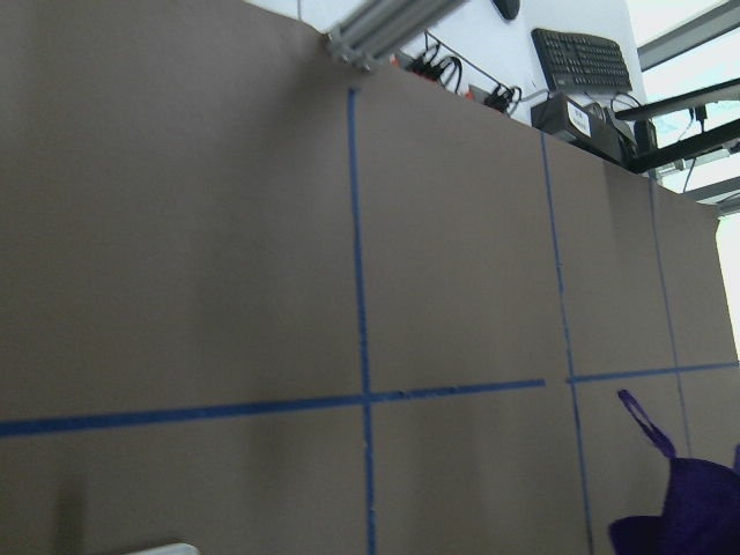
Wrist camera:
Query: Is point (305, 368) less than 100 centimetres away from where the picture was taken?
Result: Yes
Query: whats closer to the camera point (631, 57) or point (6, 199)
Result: Point (6, 199)
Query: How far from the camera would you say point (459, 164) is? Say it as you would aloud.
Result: Seventy centimetres
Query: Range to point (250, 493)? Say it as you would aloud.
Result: Forty-three centimetres
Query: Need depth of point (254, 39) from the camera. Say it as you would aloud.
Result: Fifty-two centimetres
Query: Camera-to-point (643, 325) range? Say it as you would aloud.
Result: Ninety-eight centimetres
